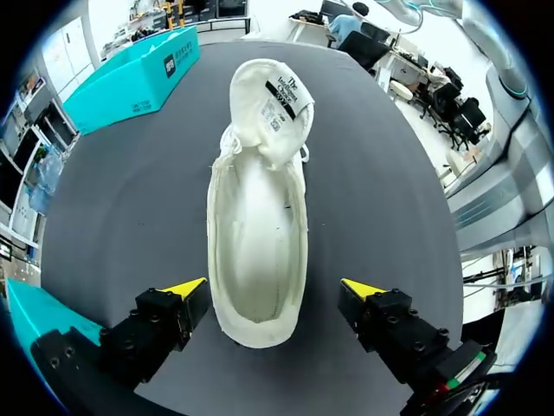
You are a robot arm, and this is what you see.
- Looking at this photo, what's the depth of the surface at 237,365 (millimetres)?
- 155 mm
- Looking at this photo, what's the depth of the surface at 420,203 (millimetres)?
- 269 mm
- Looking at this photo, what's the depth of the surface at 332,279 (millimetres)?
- 206 mm
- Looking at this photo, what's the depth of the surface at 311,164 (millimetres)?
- 267 mm
